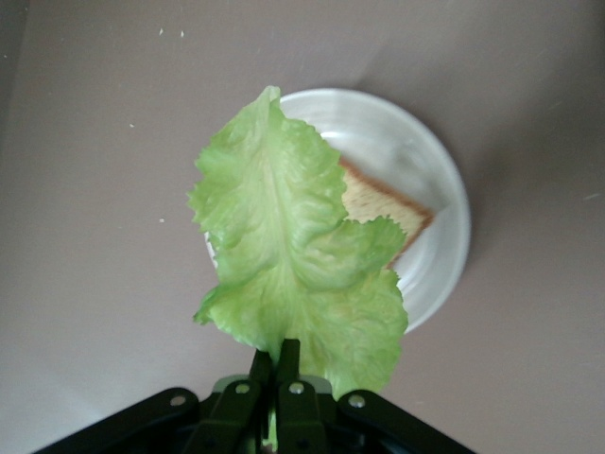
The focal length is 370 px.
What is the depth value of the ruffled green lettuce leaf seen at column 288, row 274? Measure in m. 0.148 m
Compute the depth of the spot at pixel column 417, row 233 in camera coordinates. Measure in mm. 259 mm
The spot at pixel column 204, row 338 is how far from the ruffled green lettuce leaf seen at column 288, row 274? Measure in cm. 26.4 cm
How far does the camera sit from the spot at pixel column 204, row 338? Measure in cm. 37.6 cm
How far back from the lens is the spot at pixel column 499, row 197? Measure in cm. 25.4 cm
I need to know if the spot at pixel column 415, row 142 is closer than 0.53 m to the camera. Yes
